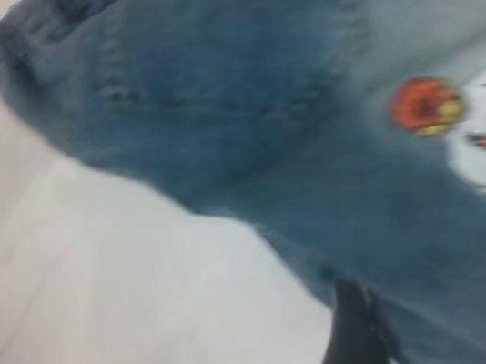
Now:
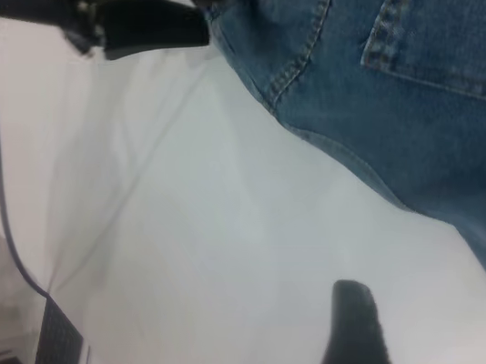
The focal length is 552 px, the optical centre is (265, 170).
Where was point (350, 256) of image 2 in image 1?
[177, 260]
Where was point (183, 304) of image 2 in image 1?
[59, 338]
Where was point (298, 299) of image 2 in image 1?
[146, 309]
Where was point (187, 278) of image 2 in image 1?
[57, 314]
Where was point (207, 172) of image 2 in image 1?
[52, 212]
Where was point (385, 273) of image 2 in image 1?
[205, 268]
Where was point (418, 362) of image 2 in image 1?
[244, 338]
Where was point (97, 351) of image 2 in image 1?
out of view
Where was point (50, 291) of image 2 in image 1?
out of view
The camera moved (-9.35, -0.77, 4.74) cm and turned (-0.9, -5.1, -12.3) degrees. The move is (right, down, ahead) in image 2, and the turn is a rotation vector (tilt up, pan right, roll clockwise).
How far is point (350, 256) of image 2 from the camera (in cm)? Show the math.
In image 1: (177, 260)
Lens distortion: small
Without the rotation = (177, 260) rotated by (0.9, 5.1, 12.3) degrees = (211, 235)
Parallax in x = 211 − 350 = -139 px
Pixels from centre = 211 − 265 = -54 px
Depth = (focal length × move right − pixels from centre × move ahead) ÷ parallax = (552 × (-9.35) − (-54) × 4.74) ÷ (-139) = (-5161.2 − (-255.96)) ÷ (-139) = -4905.24 ÷ (-139) = 35.3 cm
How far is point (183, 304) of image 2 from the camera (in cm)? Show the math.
In image 1: (59, 338)
Lens distortion: small
Without the rotation = (59, 338) rotated by (0.9, 5.1, 12.3) degrees = (85, 283)
Parallax in x = 85 − 183 = -98 px
Pixels from centre = 85 − 265 = -180 px
Depth = (focal length × move right − pixels from centre × move ahead) ÷ parallax = (552 × (-9.35) − (-180) × 4.74) ÷ (-98) = (-5161.2 − (-853.2)) ÷ (-98) = -4308 ÷ (-98) = 44.0 cm
